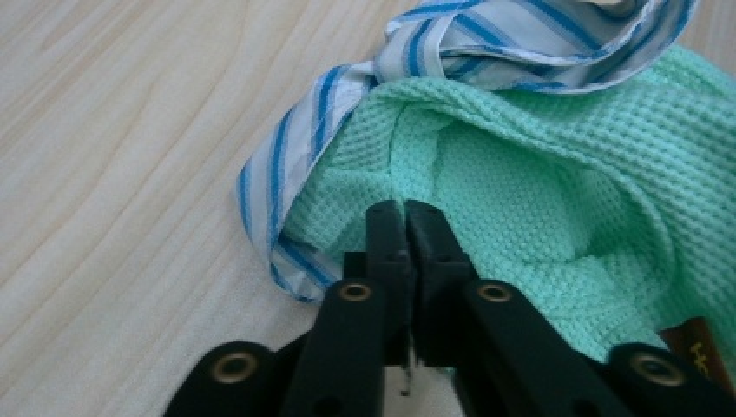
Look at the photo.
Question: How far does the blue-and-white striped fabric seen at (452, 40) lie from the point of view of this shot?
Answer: 9.8 centimeters

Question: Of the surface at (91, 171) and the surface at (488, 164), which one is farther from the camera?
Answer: the surface at (91, 171)

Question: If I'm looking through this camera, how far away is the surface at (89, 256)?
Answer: 11.6 centimeters

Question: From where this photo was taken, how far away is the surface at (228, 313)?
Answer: 11.1 centimeters

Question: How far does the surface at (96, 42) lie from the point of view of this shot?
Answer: 14.4 centimeters

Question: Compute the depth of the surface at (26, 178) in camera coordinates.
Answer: 12.5 centimeters

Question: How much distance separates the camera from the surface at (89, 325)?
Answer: 10.9 centimeters

